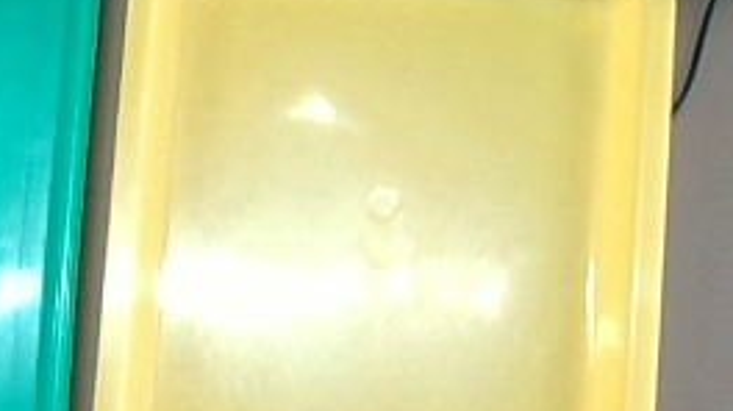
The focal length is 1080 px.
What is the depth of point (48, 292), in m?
0.536
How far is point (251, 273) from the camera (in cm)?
54.0
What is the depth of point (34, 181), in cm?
54.9
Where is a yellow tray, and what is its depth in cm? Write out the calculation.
Position in the image: (378, 326)
Endpoints: (110, 247), (658, 284)
Size in the image = √((658 − 110)² + (284 − 247)²) = 549 px
Real size ≈ 26.3 cm
Depth = focal length × real size / size in the image = 1080 × 26.3 / 549 = 51.7 cm
